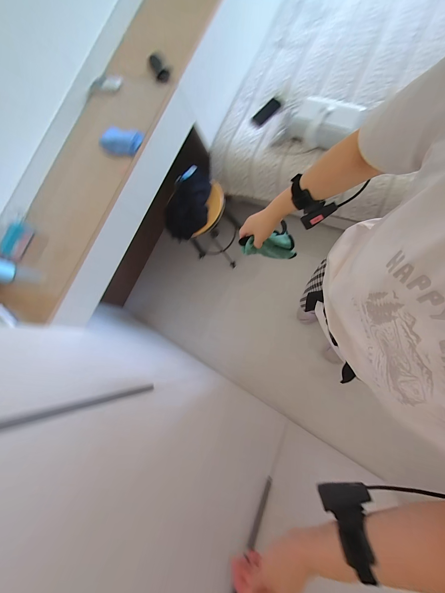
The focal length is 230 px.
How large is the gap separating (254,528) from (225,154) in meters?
1.31

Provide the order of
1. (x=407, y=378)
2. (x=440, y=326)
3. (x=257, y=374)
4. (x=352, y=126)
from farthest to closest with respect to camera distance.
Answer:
(x=257, y=374) → (x=352, y=126) → (x=407, y=378) → (x=440, y=326)

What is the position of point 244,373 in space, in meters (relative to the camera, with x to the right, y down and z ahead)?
(0.118, 0.411, 1.232)

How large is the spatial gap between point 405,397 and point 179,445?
0.69 meters

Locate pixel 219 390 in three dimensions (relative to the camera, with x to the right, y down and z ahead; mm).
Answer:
(-17, 461, 1135)

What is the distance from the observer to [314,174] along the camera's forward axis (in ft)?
1.30

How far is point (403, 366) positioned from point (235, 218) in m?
1.24

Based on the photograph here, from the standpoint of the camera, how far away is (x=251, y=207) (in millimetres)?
1358

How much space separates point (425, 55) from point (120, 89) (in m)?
1.14

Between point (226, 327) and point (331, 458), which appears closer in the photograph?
point (331, 458)

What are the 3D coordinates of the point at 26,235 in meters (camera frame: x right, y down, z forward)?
(-0.800, -0.251, 0.944)

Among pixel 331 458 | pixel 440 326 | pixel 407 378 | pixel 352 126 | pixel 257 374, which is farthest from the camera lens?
pixel 257 374

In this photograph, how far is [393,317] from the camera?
0.24m

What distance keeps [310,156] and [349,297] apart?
2.920ft

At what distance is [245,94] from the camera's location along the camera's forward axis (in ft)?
3.46

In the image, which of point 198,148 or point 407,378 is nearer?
point 407,378

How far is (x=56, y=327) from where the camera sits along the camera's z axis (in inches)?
33.82

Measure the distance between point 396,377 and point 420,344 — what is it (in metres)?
0.05

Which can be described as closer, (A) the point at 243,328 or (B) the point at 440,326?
(B) the point at 440,326

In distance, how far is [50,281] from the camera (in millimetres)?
1029

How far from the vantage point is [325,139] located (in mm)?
907

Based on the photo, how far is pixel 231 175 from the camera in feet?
3.63

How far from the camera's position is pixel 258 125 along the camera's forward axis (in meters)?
1.04
